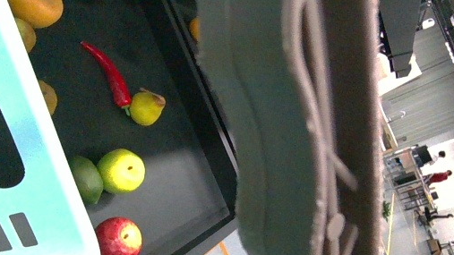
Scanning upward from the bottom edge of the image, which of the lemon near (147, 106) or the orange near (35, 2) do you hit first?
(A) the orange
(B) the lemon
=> B
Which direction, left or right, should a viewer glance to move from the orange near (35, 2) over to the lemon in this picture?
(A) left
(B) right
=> B
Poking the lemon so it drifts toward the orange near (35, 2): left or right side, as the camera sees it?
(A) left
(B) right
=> B
